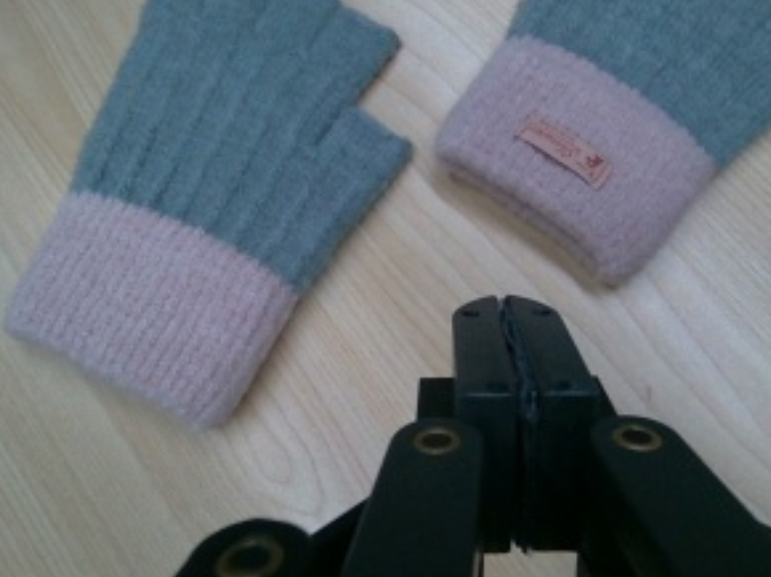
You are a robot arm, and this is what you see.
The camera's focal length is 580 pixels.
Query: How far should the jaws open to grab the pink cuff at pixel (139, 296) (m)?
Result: around 0.052 meters
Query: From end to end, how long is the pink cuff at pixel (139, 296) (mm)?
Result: around 79 millimeters
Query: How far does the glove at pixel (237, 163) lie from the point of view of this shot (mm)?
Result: around 190 millimeters
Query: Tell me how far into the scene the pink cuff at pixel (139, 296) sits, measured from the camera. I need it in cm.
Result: around 17.8 centimeters
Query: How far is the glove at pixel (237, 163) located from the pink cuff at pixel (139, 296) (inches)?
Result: around 2.1 inches
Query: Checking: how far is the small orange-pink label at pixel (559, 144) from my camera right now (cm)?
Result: around 18.1 centimeters
